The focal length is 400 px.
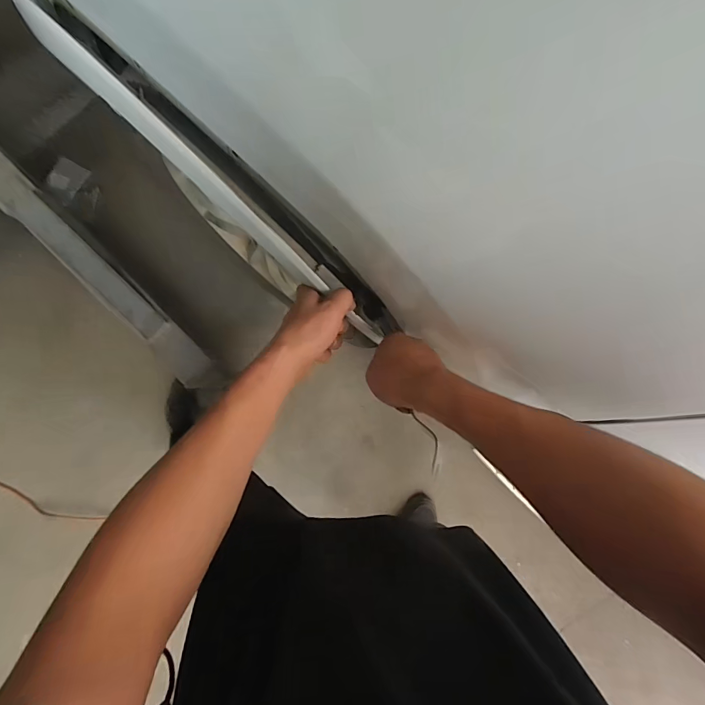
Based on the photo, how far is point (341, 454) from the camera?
1160mm

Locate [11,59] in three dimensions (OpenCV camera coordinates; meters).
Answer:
(-1.073, -0.918, 1.215)

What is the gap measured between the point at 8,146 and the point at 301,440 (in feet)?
3.742

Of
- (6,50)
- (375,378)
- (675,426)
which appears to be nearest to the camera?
(375,378)

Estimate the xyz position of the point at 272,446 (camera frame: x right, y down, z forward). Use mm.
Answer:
(-224, 262, 1102)

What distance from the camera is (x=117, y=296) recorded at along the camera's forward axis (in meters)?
0.983

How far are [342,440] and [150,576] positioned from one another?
36.57 inches

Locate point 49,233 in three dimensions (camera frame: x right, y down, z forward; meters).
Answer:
(-0.741, -0.287, 0.952)

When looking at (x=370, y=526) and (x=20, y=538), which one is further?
(x=20, y=538)

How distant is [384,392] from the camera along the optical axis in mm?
387

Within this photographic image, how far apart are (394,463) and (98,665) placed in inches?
41.14

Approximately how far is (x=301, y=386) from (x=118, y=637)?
0.921m

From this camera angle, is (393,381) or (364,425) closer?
(393,381)

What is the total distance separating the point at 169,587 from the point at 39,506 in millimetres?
1222

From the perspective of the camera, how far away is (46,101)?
119.7 centimetres

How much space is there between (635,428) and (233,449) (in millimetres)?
822

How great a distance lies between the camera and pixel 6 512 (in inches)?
42.85

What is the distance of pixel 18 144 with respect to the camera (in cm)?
108.0

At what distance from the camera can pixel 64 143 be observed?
1.152m

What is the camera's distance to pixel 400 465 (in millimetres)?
1216

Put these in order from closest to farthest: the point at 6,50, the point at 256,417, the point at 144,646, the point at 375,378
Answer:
the point at 144,646, the point at 256,417, the point at 375,378, the point at 6,50

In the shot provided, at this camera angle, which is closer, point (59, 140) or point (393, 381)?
point (393, 381)

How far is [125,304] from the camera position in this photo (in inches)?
38.94
